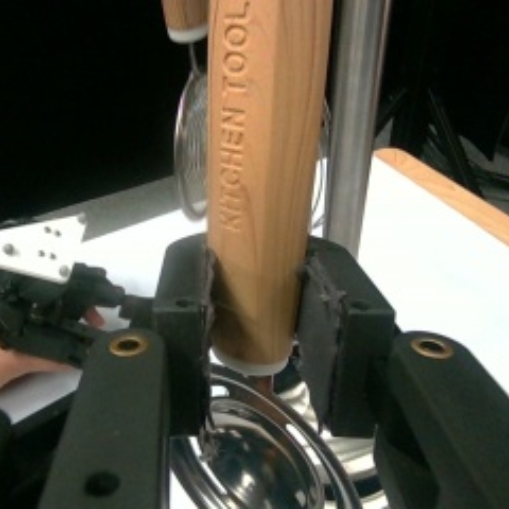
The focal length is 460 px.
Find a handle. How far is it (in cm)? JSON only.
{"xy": [268, 34], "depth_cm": 7.7}
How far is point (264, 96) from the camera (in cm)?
8.1
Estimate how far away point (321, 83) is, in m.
0.083
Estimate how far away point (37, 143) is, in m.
1.148
